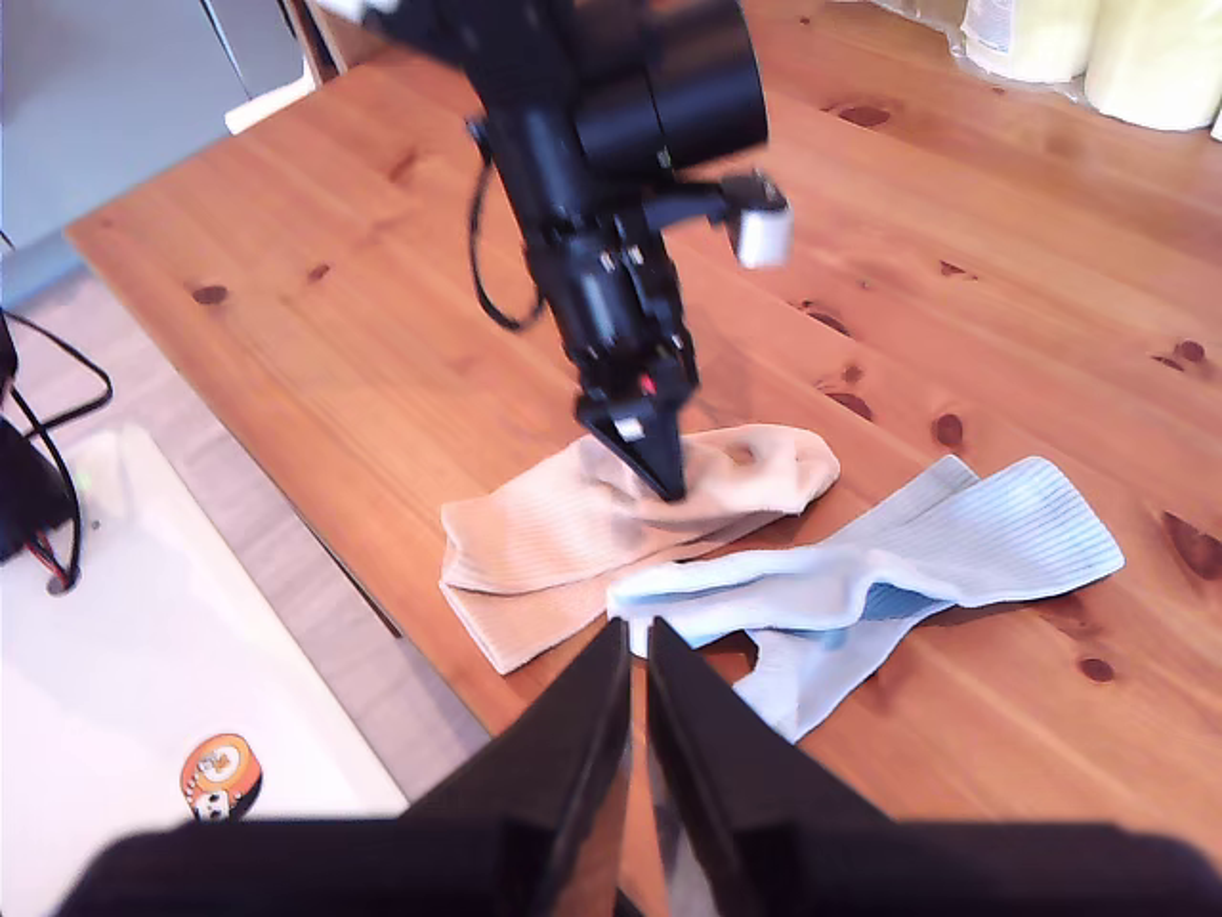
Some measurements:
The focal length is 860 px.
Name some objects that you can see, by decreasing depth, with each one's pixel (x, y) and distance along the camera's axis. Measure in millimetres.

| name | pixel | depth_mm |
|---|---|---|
| white paper towel roll | [1154, 63] | 595 |
| orange round sticker | [222, 776] | 405 |
| light blue cloth | [821, 618] | 384 |

